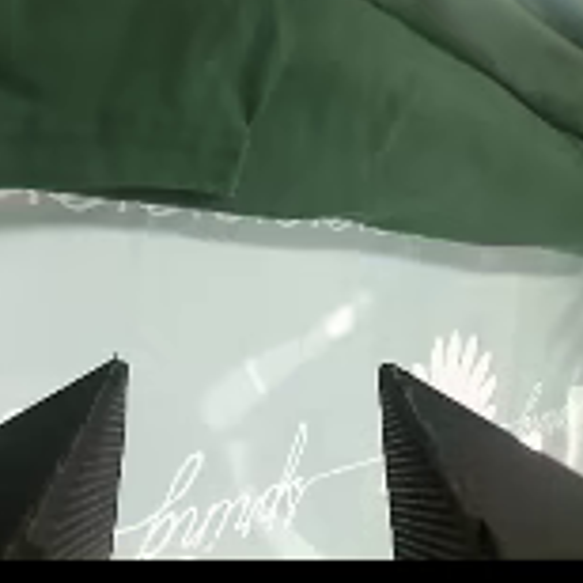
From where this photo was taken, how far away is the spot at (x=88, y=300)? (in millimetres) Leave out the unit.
291
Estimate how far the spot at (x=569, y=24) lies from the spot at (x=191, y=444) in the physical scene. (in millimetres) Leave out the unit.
339
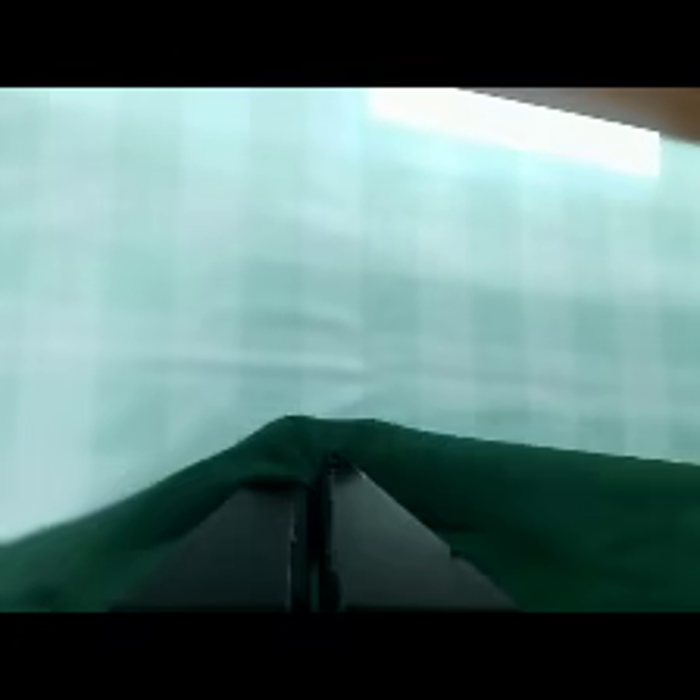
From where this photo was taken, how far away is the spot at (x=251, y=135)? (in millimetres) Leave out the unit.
456
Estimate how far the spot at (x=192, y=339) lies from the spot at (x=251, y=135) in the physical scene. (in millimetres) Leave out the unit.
131
